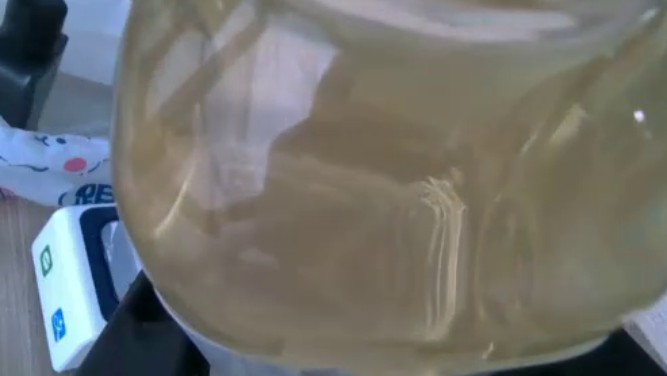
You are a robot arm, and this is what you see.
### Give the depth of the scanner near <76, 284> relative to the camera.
25.1 cm.

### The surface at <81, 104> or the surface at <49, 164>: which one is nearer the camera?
The surface at <49, 164>.

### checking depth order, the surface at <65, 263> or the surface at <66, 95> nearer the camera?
The surface at <65, 263>.

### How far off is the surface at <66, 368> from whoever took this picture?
24.4 cm.

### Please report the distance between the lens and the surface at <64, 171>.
28.2 cm.

